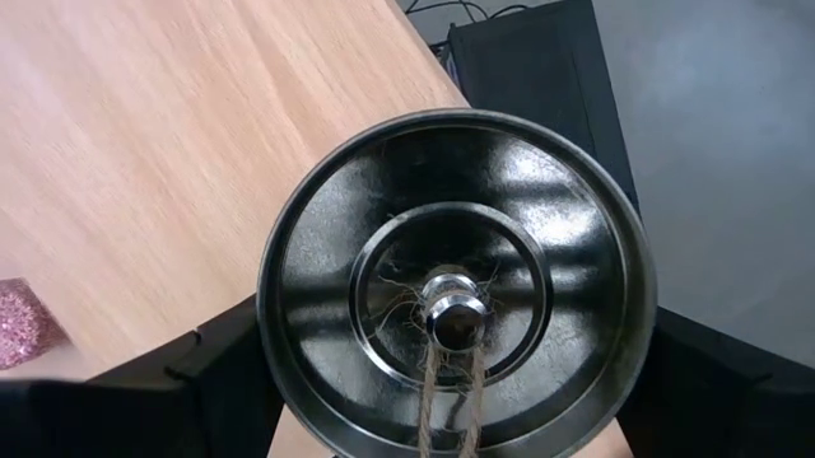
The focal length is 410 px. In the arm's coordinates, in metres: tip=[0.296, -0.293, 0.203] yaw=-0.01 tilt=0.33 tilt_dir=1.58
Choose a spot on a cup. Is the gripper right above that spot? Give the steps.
Cup: at (455, 286)
Where the gripper would land: (445, 297)
Offset right in the picture ≈ -0.001 m
Offset up in the picture ≈ 0.008 m
Picture right, in the arm's axes = (cos(yaw), sin(yaw)) = (cos(-0.01), sin(-0.01)) = (1.000, -0.010)
Picture up, in the arm's axes = (-sin(yaw), cos(yaw)) = (0.010, 1.000)
Move = offset right · picture right + offset up · picture up = -0.001 · (1.000, -0.010) + 0.008 · (0.010, 1.000) = (-0.001, 0.008) m
Target = tip + move = (0.296, -0.293) + (-0.001, 0.008) = (0.295, -0.285) m
Length of the move = √((-0.001)² + 0.008²) = 0.008 m
Lined up (within 0.02 m)? 0.008 < 0.02, so yes
